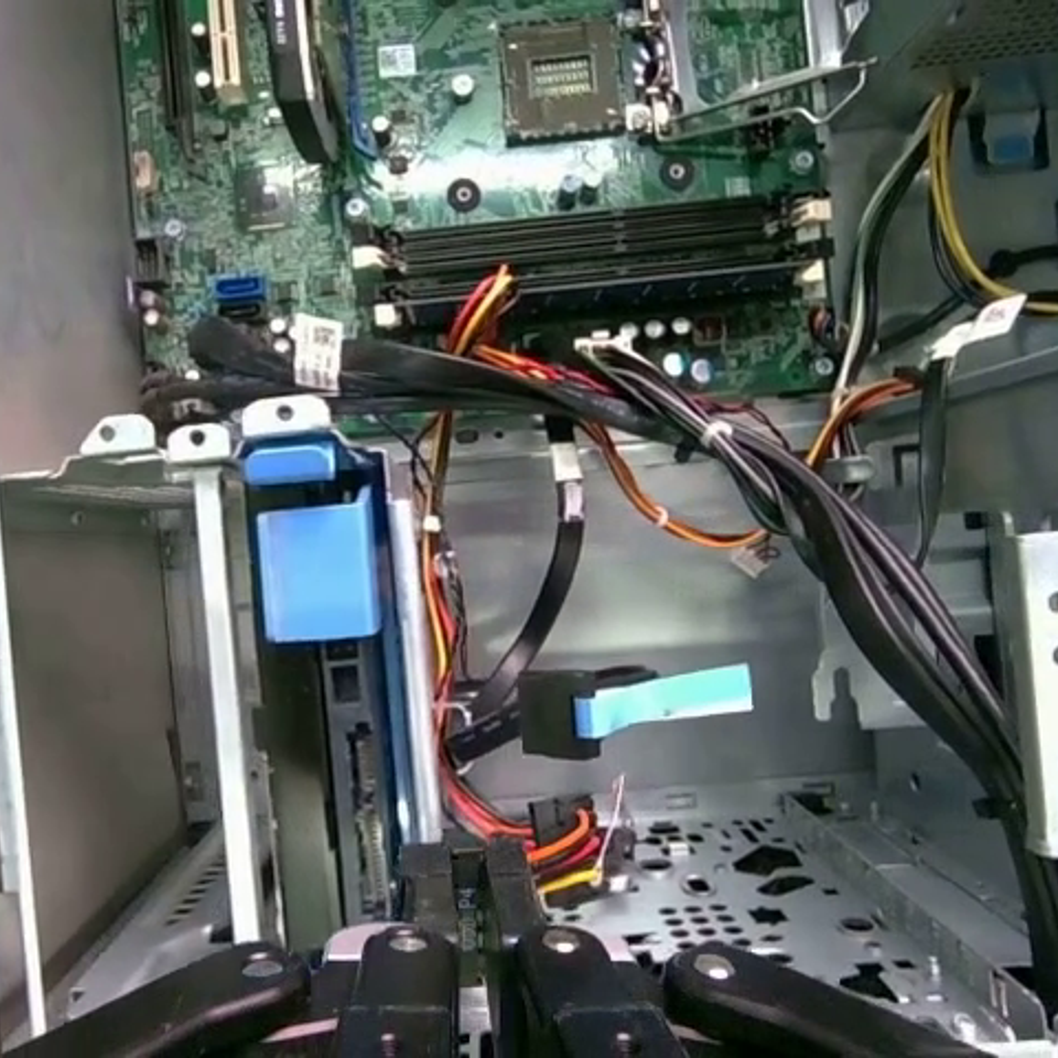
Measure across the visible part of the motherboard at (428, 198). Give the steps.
Real size ≈ 24.0 cm
Edge pixels: (133, 198), (823, 198)
Size in pixels = 823 - 133 = 690 px
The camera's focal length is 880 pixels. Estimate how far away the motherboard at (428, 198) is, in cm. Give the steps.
Distance = focal length * real size / size in pixels = 880 * 24.0 / 690 = 30.6 cm
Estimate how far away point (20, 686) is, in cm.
21.2
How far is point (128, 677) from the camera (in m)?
0.283
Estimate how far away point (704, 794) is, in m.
0.322
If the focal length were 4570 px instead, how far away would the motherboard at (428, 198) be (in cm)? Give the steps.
Distance = focal length * real size / size in pixels = 4570 * 24.0 / 690 = 159.0 cm
